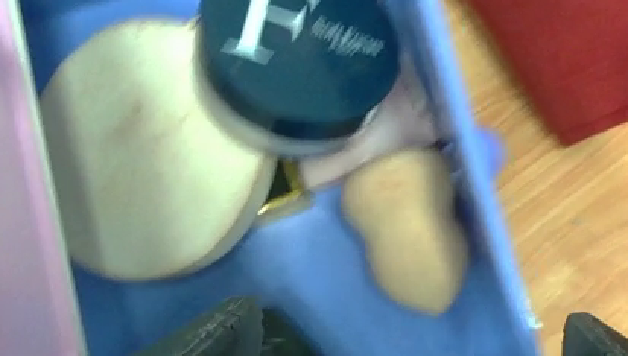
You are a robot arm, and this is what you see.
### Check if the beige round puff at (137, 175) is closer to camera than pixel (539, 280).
yes

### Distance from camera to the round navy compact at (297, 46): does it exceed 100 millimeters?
yes

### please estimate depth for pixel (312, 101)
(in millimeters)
about 202 millimeters

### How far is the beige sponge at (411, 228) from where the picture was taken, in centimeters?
about 20.8 centimeters

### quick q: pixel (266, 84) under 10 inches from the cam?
yes

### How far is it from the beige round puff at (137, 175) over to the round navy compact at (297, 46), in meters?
about 0.070 meters

